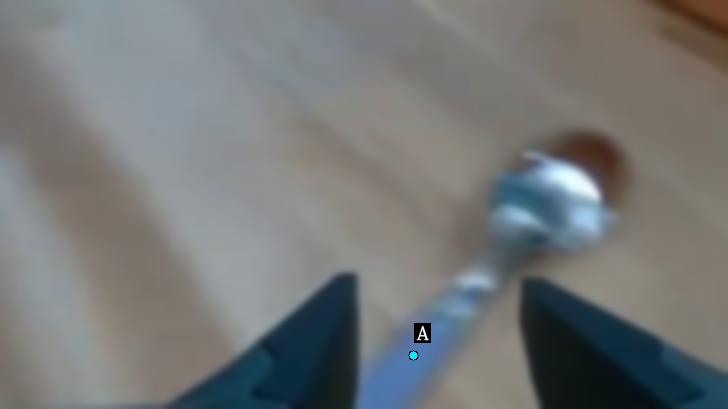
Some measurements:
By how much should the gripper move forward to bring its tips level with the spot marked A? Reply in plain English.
About 4 cm.

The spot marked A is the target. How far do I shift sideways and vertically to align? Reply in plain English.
That's 1 cm to the left and 4 cm down.

